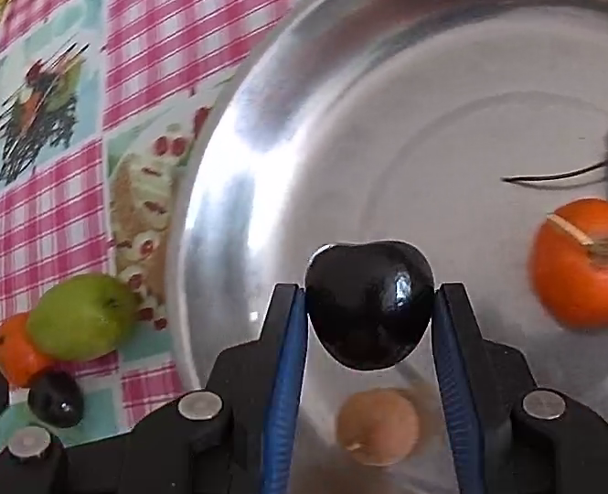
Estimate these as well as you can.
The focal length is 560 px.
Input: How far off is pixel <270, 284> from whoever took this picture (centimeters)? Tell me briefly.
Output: Pixel <270, 284> lies at roughly 20.7 centimeters from the camera.
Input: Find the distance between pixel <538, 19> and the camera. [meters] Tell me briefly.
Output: The range from the camera to pixel <538, 19> is 0.180 meters.
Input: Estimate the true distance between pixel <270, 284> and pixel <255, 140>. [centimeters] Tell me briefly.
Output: The direct distance between pixel <270, 284> and pixel <255, 140> works out to 5.4 centimeters.
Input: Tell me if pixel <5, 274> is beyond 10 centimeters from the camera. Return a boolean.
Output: true
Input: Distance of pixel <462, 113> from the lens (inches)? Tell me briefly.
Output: Looking through the camera, pixel <462, 113> is about 7.5 inches away.
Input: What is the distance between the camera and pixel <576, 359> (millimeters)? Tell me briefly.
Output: The estimated depth of pixel <576, 359> from the camera is 157 millimeters.
